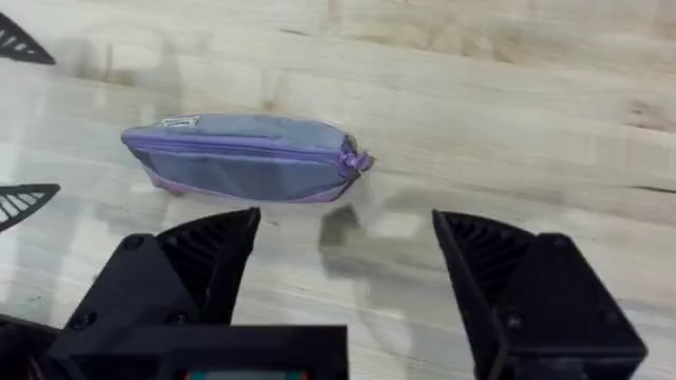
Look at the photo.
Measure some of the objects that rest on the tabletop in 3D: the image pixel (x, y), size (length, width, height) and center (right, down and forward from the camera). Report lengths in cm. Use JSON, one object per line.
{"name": "purple pencil case", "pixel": [244, 156], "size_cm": [22.5, 8.1, 7.8], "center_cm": [-8.2, -3.2, 38.6]}

